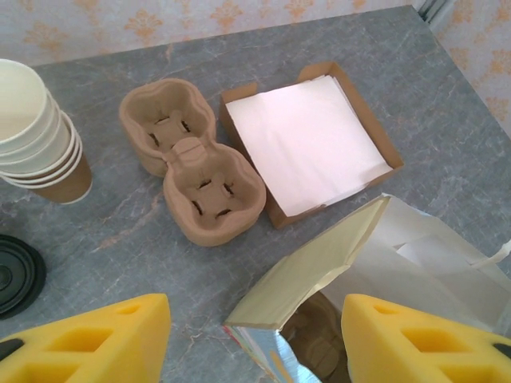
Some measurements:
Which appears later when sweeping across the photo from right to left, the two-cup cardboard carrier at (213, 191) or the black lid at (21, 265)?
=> The black lid.
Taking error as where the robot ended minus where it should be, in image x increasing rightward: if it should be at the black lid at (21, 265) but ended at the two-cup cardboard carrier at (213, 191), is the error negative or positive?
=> Positive.
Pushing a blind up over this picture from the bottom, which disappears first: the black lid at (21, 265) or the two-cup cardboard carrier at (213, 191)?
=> The black lid.
